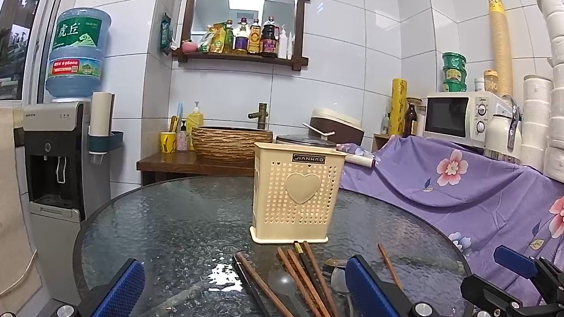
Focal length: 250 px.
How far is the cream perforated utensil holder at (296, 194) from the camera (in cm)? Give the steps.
True size ≈ 13.7 cm
Edge pixels: (253, 192), (336, 197)
Size in pixels = √((336 − 253)² + (197 − 192)²) = 83 px
Distance = focal length × true size ÷ size in pixels = 250 × 13.7 ÷ 83 = 41.3 cm
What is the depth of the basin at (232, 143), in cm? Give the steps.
True size ≈ 14.1 cm
Edge pixels: (230, 161), (232, 128)
Size in pixels = √((232 − 230)² + (161 − 128)²) = 33 px
Distance = focal length × true size ÷ size in pixels = 250 × 14.1 ÷ 33 = 106.8 cm
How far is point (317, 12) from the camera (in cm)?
124.7
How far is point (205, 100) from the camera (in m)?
1.384
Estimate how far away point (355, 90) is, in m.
1.383
